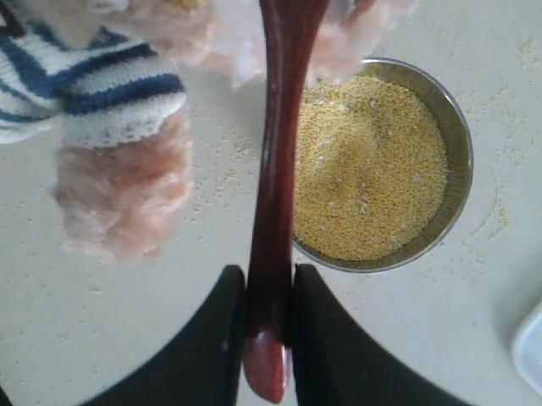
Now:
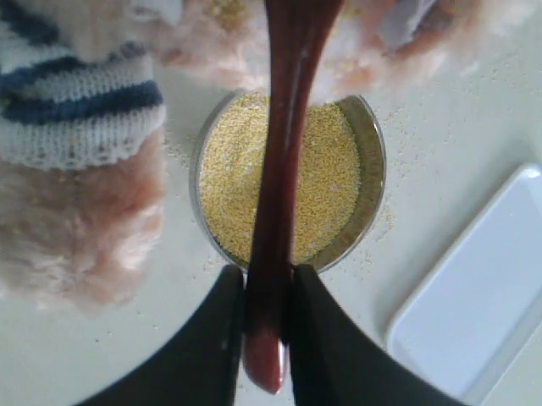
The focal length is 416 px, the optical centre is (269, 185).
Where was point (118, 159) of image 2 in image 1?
[142, 137]
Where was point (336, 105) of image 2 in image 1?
[411, 91]
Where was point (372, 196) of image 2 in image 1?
[460, 184]
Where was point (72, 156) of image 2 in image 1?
[107, 136]
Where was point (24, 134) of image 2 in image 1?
[75, 122]
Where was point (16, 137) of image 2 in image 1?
[71, 125]
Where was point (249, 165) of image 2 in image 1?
[320, 159]
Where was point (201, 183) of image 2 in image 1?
hidden
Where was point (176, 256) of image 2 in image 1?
hidden
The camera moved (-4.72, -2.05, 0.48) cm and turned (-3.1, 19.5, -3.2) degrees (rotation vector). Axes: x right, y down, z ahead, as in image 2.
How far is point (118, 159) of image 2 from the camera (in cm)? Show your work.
In image 1: (142, 137)
Lens distortion: small
With the camera's turn undone = (142, 137) rotated by (3.1, -19.5, 3.2) degrees = (-36, 90)
Shift in x = -36 - 118 = -154 px
Pixels from centre = -36 - 269 = -305 px
Depth = (focal length · move right - pixels from centre · move ahead) / shift = (416 · (-4.72) - (-305) · 0.48) / (-154) = (-1963.52 - (-146.4)) / (-154) = -1817.12 / (-154) = 11.8 cm
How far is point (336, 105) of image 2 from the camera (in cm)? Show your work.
In image 1: (411, 91)
Lens distortion: small
With the camera's turn undone = (411, 91) rotated by (3.1, -19.5, 3.2) degrees = (270, 77)
Shift in x = 270 - 336 = -66 px
Pixels from centre = 270 - 269 = 1 px
Depth = (focal length · move right - pixels from centre · move ahead) / shift = (416 · (-4.72) - 1 · 0.48) / (-66) = (-1963.52 - 0.48) / (-66) = -1964 / (-66) = 29.8 cm
